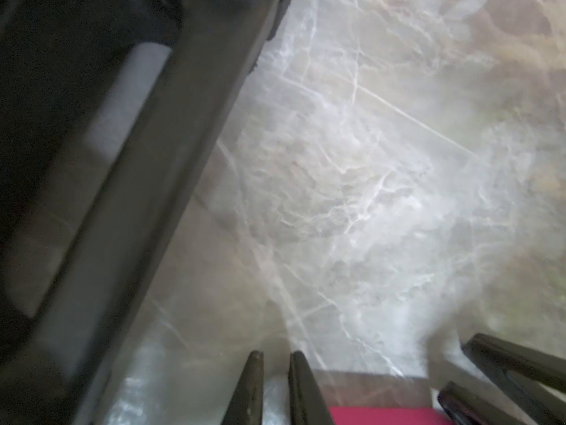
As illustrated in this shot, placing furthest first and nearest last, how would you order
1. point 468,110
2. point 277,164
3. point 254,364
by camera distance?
point 468,110
point 277,164
point 254,364

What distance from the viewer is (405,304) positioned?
0.11 meters

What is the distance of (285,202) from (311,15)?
7.5 cm

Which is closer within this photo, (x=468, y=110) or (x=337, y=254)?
(x=337, y=254)

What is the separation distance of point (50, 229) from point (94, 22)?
6.0 cm

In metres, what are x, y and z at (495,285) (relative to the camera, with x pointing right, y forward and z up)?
(0.098, 0.126, -0.032)

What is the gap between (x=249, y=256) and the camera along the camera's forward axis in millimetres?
99

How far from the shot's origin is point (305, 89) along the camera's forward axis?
11.0 centimetres

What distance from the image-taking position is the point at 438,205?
0.397 ft

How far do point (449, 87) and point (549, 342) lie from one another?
0.407ft

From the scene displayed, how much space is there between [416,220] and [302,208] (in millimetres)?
52

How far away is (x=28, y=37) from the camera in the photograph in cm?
5.5

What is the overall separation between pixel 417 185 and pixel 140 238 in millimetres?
111

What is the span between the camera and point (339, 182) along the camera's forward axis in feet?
0.36

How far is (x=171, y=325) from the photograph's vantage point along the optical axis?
9.1cm

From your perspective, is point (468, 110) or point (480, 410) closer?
point (480, 410)

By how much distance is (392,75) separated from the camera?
120 mm

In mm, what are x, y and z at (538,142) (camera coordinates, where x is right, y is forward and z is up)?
(129, 138, 33)

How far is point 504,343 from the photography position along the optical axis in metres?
0.10

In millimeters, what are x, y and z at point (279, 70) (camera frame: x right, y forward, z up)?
(-1, 108, 53)

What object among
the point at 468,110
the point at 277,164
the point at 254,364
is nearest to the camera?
the point at 254,364

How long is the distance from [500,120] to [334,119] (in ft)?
0.28
